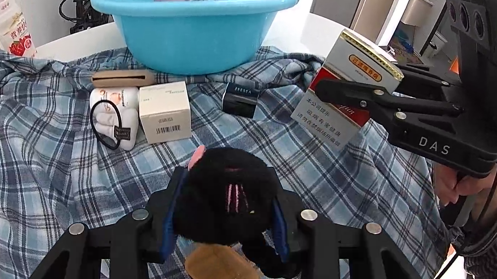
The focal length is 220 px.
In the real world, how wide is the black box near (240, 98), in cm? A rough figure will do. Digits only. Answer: 4
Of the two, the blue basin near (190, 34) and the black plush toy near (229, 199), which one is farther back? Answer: blue basin
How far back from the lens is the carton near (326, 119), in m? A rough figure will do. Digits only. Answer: 0.17
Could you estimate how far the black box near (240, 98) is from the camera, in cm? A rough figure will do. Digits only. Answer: 26
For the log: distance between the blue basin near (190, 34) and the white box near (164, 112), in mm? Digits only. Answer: 88
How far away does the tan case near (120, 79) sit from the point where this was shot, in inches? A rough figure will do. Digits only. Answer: 9
